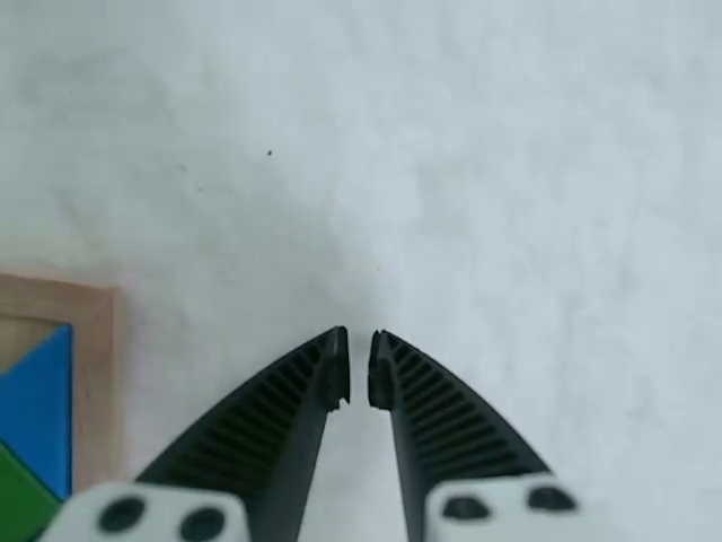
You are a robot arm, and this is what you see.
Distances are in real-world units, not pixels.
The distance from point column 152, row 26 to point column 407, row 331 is 9.1 centimeters.
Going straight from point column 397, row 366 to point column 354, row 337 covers 2.1 centimeters.
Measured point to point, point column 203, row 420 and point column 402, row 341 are 4.6 centimeters apart.
